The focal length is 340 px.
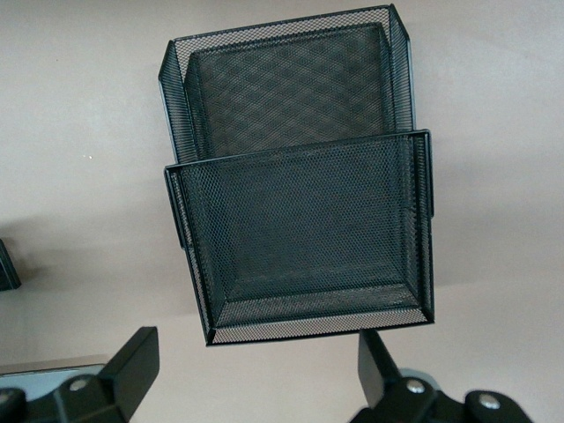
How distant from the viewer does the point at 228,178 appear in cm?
47.4

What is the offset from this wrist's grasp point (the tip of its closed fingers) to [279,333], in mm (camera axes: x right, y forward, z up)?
(6, 198, -68)

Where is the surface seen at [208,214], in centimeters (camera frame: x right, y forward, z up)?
(-9.6, 43.2, -0.2)

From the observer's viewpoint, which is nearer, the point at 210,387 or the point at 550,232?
the point at 550,232

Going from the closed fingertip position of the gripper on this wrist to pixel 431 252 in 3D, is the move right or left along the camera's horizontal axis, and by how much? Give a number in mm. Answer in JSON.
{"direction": "right", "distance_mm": 156}

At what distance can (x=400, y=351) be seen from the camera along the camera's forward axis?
528mm

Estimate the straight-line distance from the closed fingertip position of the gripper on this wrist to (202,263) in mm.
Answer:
224

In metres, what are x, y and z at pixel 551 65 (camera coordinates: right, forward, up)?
(0.335, 0.425, 0.185)

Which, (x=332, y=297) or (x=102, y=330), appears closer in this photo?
(x=332, y=297)

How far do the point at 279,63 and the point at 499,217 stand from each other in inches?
14.42

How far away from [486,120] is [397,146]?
13.7 centimetres

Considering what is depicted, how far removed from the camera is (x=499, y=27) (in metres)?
0.419

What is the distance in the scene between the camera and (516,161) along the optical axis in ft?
1.488

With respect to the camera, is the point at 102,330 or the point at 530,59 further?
the point at 102,330

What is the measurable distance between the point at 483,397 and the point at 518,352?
54.1cm

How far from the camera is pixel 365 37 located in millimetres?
426

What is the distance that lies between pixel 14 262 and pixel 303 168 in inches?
18.53

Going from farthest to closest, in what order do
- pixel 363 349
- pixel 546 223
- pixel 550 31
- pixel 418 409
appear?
pixel 546 223 > pixel 550 31 > pixel 363 349 > pixel 418 409

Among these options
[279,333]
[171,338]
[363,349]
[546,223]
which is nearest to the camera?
[363,349]

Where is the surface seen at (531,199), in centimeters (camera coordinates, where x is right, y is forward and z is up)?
(34.0, 46.4, 1.8)

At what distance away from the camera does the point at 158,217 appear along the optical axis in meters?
0.497

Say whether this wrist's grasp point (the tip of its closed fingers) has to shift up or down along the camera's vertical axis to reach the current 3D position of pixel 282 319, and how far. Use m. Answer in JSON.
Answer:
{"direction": "down", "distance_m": 0.058}

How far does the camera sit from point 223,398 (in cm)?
56.4

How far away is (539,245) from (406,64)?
0.345 metres

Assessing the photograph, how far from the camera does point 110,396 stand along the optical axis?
109 millimetres

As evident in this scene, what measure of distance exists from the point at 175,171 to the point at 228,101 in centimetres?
16.2

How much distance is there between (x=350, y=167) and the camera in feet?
1.519
